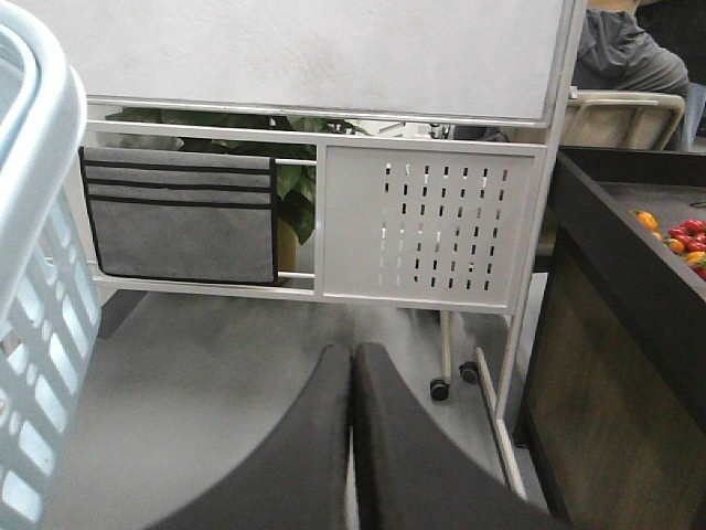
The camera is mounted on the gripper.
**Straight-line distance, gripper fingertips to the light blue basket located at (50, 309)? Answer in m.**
About 0.149 m

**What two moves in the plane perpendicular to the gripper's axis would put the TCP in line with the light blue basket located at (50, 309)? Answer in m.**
Left 0.115 m, down 0.028 m

